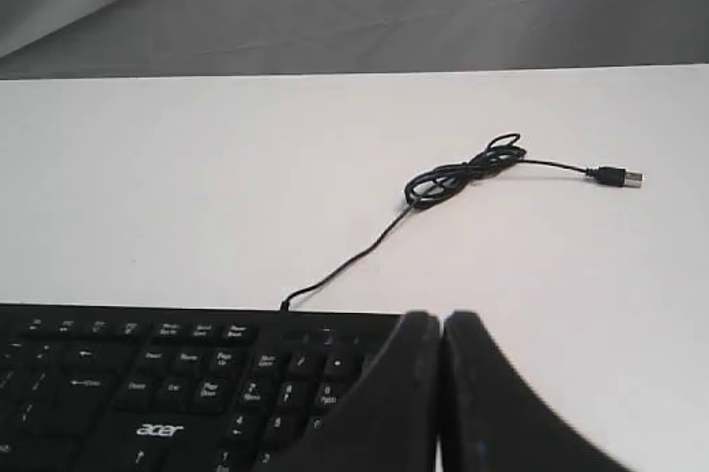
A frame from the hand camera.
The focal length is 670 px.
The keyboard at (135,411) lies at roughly 33.7 centimetres from the camera.
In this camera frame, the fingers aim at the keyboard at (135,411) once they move down.
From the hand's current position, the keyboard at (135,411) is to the left.
